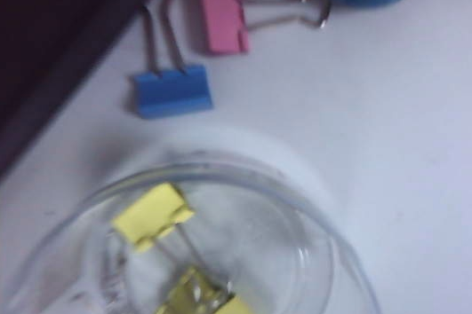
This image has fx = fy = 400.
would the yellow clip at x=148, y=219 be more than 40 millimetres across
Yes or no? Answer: no
